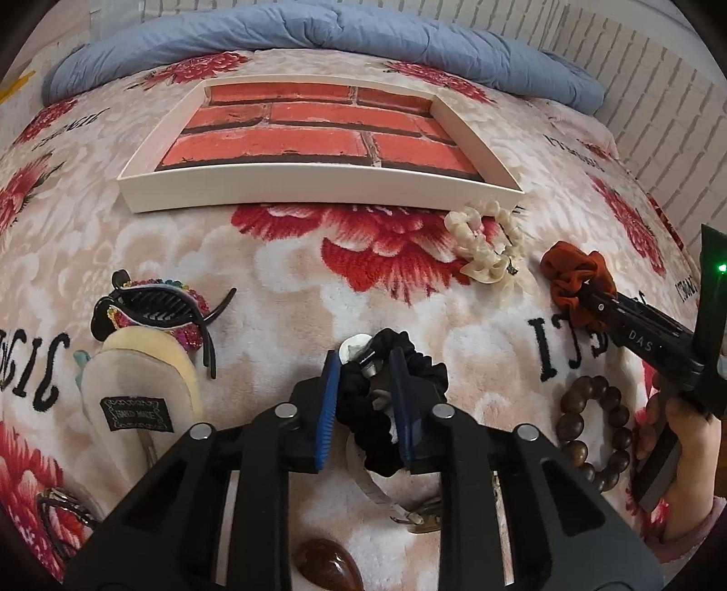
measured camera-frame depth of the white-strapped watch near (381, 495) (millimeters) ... 95
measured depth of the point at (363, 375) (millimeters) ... 120
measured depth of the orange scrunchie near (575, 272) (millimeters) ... 180
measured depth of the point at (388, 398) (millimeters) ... 108
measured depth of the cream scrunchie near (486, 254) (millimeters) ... 169
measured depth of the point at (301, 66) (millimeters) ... 403
